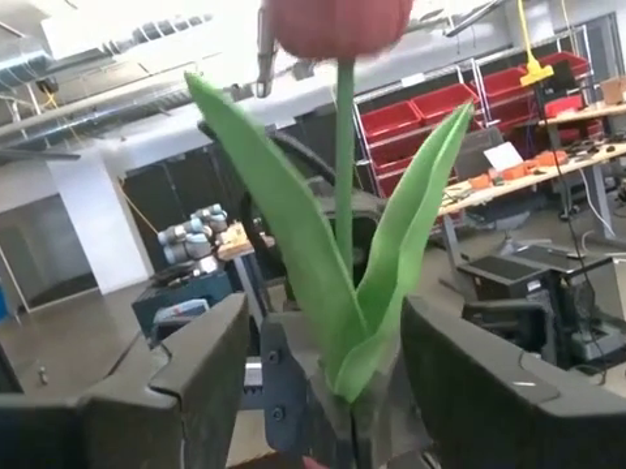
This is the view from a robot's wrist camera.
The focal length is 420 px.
forward gap from the fingertips along the gripper's pointing direction to the thin green stem @ (347, 77): 2.0 cm.
Up/down (gripper camera) from the tool axis to the thin green stem @ (347, 77): Up.
the thin green stem @ (347, 77) horizontal offset from tool tip: Right by 0.5 cm.
